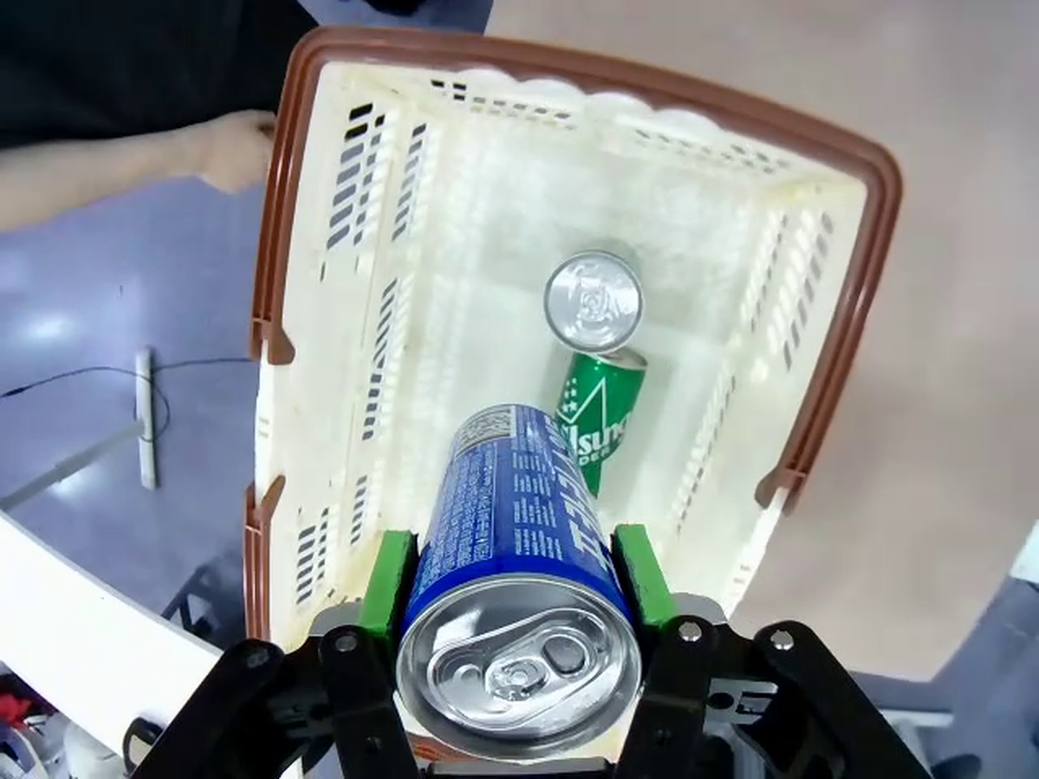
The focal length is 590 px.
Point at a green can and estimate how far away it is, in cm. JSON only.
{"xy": [599, 382], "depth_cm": 38.4}
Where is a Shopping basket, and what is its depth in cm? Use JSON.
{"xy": [869, 244], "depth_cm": 18.6}
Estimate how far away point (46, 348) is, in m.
1.691
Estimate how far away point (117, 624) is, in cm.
70.6
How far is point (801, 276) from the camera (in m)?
0.264
